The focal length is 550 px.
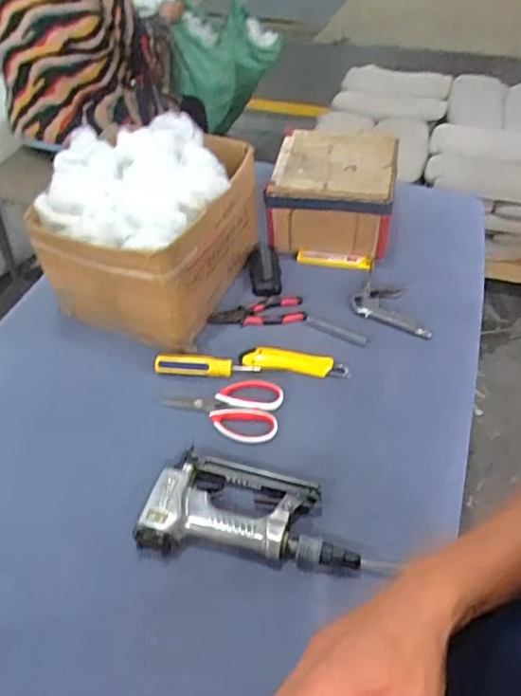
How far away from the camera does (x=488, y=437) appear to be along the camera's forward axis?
161.6cm

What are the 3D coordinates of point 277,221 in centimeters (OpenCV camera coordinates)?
(2.8, -21.7, 94.3)

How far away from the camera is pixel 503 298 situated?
6.250 feet

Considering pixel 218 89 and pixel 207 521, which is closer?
pixel 207 521

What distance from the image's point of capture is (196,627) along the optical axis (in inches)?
23.54

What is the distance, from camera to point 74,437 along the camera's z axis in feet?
2.501

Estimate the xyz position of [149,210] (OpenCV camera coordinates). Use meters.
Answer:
(-0.156, -0.192, 0.771)

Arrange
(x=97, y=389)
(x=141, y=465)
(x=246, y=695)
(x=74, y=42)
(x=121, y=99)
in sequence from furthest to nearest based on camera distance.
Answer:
(x=121, y=99), (x=74, y=42), (x=97, y=389), (x=141, y=465), (x=246, y=695)

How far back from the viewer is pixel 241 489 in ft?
2.251

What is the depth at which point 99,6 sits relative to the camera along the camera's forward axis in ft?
5.254

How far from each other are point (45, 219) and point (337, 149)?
53.2cm

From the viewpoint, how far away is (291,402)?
783mm

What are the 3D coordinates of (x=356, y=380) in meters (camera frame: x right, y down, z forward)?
(0.142, 0.048, 0.809)

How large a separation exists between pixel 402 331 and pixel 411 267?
15.4cm

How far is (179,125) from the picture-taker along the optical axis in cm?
82.1

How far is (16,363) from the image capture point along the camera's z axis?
2.795 feet

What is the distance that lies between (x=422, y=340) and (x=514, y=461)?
896 mm

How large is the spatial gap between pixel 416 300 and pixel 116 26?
1.498 metres

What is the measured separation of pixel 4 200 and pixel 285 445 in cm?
154.1

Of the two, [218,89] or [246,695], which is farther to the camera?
[218,89]

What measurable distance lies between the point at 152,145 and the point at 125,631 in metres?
0.657

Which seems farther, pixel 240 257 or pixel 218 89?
pixel 218 89

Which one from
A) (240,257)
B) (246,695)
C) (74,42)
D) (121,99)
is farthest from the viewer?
(121,99)
